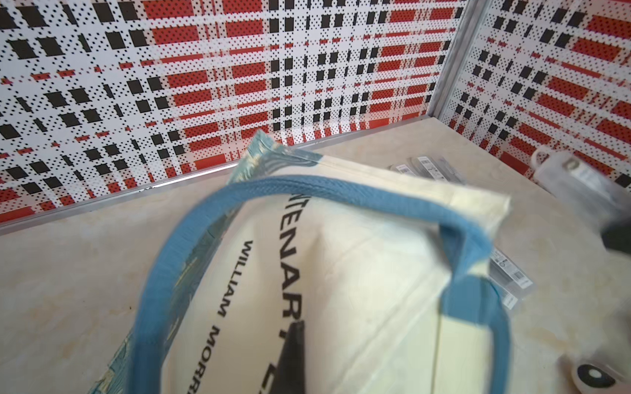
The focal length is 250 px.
Comparing how far point (x=391, y=90) and point (x=14, y=34) are from the camera, the nearer is point (x=14, y=34).
From where the picture was taken, point (x=58, y=39) is about 340 mm away.
The range from the camera to point (x=93, y=287) is 355 mm.
